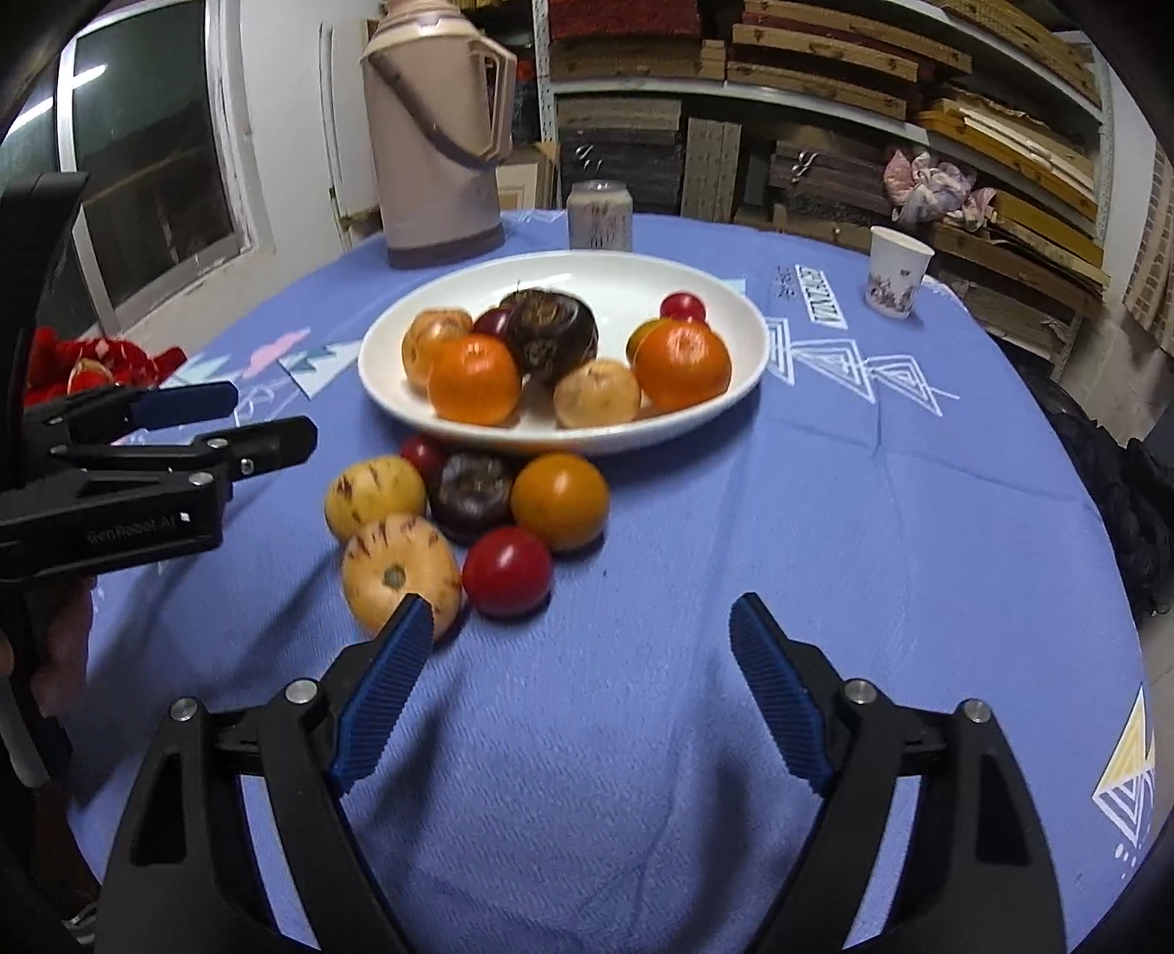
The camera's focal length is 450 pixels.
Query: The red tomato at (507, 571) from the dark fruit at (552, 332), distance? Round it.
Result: 4in
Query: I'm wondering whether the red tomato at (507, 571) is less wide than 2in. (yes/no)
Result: Yes
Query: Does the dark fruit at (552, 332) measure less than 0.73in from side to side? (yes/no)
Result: No
